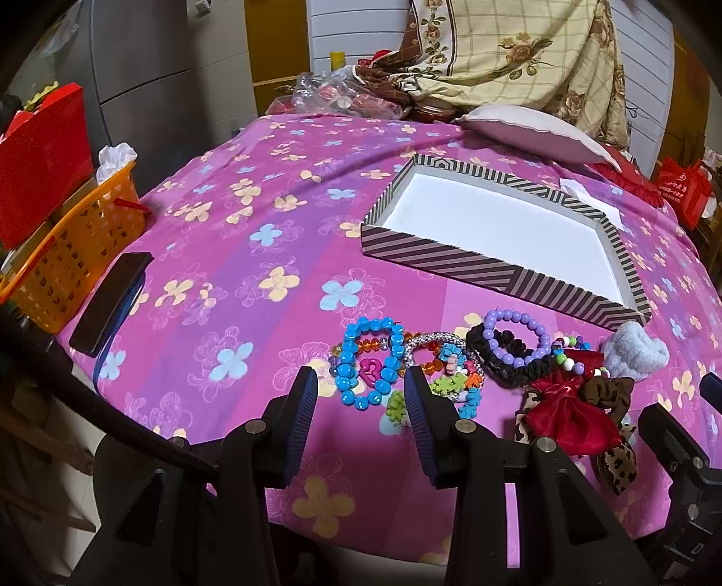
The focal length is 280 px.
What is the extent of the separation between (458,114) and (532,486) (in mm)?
1049

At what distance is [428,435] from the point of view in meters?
0.079

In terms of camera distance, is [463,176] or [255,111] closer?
[463,176]

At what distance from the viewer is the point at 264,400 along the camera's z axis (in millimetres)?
183

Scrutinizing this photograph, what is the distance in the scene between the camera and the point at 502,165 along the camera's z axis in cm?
46.9

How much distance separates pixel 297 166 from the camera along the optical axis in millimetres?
452

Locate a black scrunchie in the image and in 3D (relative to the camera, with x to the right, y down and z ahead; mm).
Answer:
[503,368], at (100, 47, 174)

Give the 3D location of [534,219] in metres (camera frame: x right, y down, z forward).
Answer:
(0.248, -0.119, 0.330)

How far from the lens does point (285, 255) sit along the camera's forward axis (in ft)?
0.933

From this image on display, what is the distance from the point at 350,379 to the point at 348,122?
2.465 ft

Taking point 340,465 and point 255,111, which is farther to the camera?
point 255,111

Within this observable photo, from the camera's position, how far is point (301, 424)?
3.54 inches

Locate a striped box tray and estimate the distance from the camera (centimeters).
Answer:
(451, 259), 23.8 centimeters

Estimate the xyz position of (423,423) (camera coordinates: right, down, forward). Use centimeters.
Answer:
(2.1, 4.1, 8.7)

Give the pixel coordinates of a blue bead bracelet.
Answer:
[350,361]

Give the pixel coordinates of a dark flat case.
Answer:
(110, 302)

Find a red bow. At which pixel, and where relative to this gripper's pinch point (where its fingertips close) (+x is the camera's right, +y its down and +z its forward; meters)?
(569, 412), offset (0.134, 0.036, 0.001)

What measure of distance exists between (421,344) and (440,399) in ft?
0.381

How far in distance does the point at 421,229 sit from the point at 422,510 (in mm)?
275

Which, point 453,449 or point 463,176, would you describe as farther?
point 463,176

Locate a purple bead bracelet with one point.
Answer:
[519,320]

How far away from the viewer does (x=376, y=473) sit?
15.0 cm

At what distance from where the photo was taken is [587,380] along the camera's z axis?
0.141 metres
